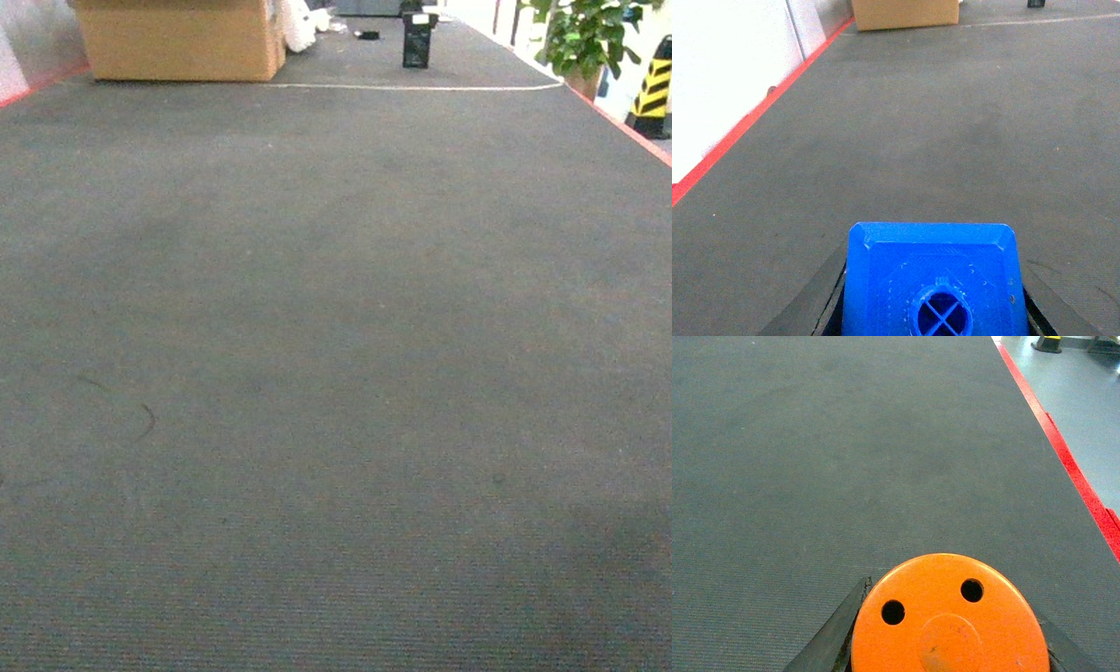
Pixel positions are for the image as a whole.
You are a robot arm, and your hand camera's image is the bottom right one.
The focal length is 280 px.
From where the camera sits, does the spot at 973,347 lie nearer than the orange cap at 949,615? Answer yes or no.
No

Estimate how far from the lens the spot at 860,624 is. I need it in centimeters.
Maybe 6.9 cm.

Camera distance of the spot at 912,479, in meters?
Its depth is about 0.379 m.

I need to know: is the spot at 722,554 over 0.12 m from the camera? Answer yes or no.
Yes

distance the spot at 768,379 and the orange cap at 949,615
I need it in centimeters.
Roughly 63.1 cm in a straight line.

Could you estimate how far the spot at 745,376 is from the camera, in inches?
22.0 in from the camera.

